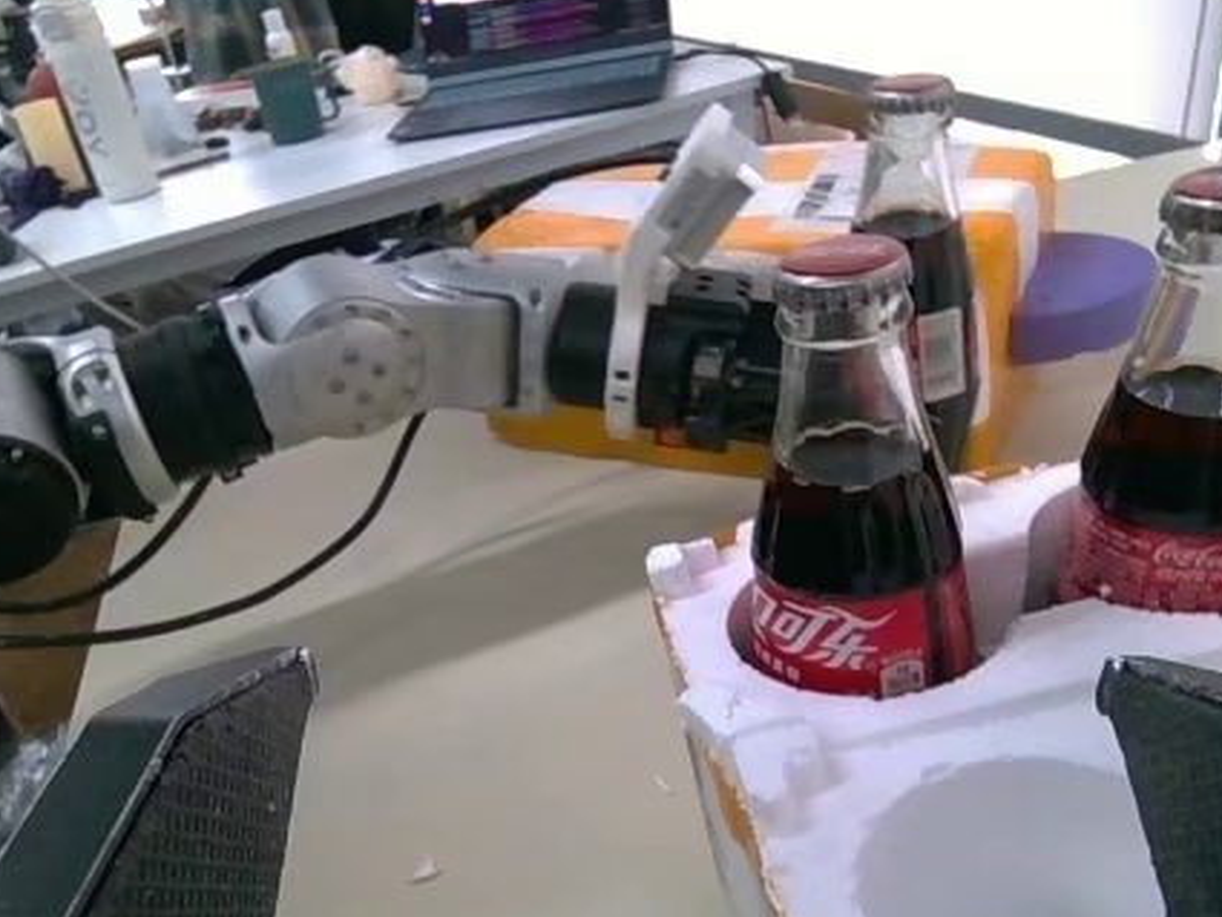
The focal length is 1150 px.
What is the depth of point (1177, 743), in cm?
9.1
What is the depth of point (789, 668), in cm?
25.9
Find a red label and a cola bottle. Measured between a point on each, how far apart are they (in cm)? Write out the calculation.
Red label: at (829, 645), depth ≈ 25.1 cm
Cola bottle: at (1188, 515), depth ≈ 25.0 cm
Difference across the image ≈ 8.4 cm
Depth difference = 25.1 − 25.0 = 0.1 cm
Total distance = √(difference across the image² + depth difference²) = √(8.4² + 0.1²) = 8.4 cm
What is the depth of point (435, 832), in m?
0.387
